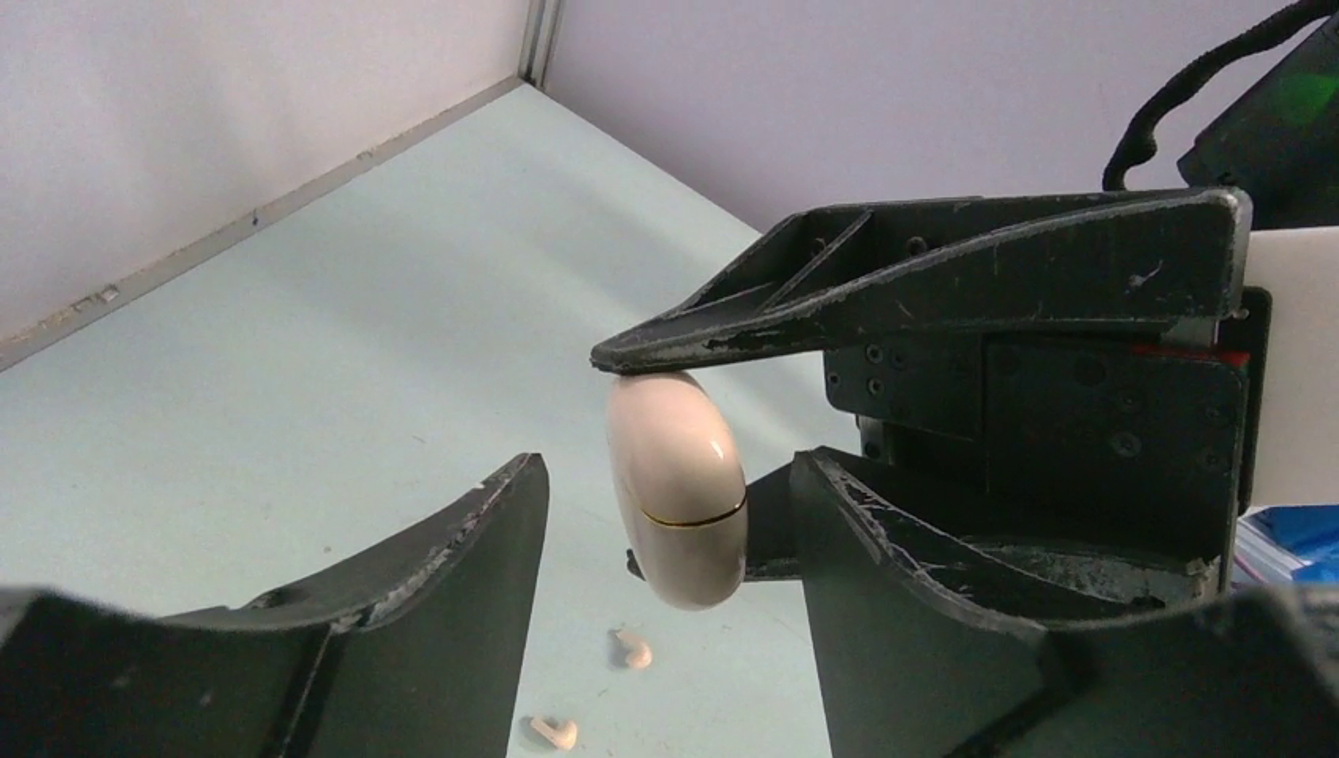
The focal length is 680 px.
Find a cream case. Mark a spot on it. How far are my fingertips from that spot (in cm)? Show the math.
Where the fingertips would meet: at (666, 467), depth ≈ 14.9 cm
Cream case: at (675, 491), depth ≈ 12.6 cm
Forward = object depth − fingertip depth = 12.6 − 14.9 = -2.3 cm
Right of the fingertips ≈ 0.2 cm
Down from the fingertips ≈ 0.2 cm
Total distance = √(forward² + right² + down²) = √((-2.3)² + 0.2² + 0.2²) = 2.3 cm
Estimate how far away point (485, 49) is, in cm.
77.8
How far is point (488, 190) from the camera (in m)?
0.718
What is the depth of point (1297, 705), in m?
0.032
